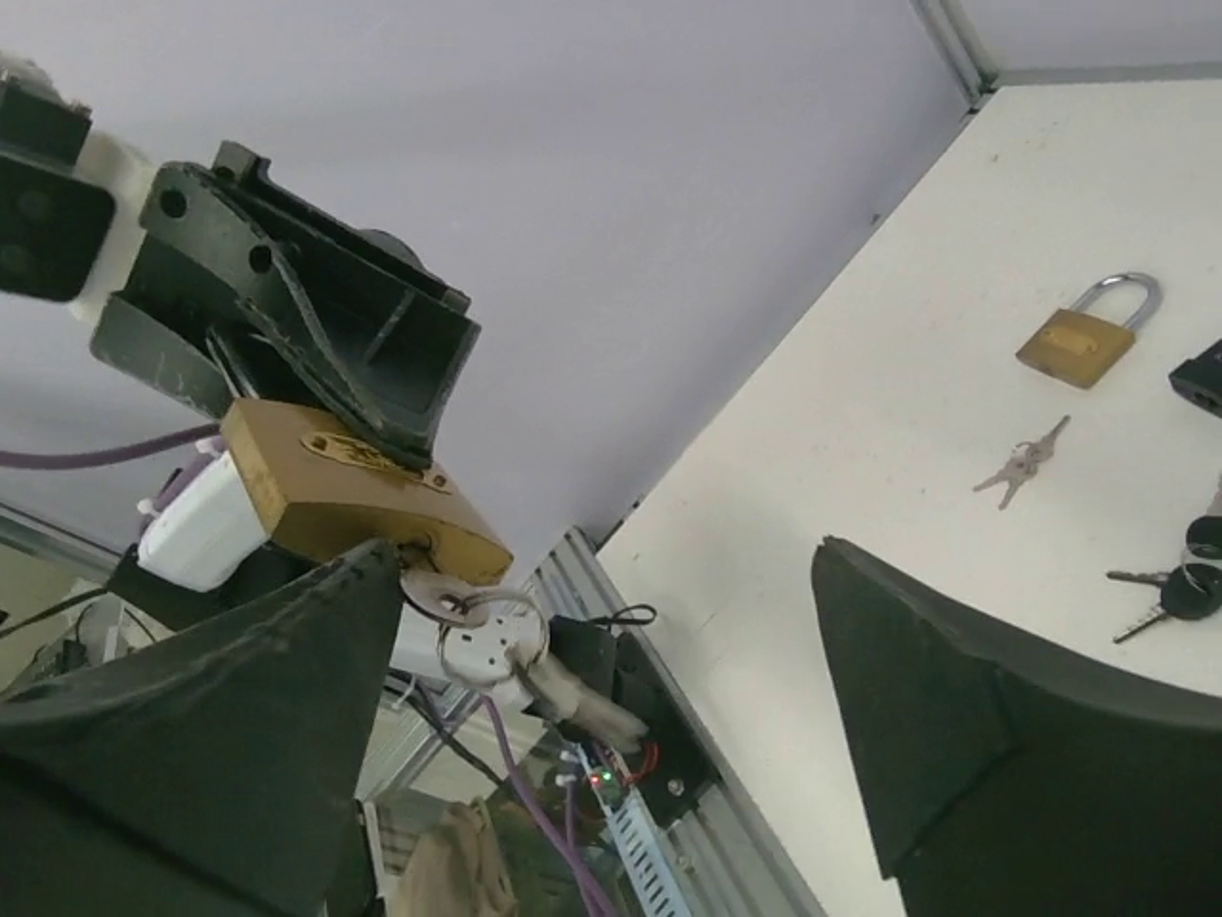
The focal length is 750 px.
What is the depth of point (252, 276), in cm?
20.4
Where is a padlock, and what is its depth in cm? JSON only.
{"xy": [1075, 348], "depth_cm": 56.3}
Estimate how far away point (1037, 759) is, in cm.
7.1
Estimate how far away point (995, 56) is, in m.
0.832
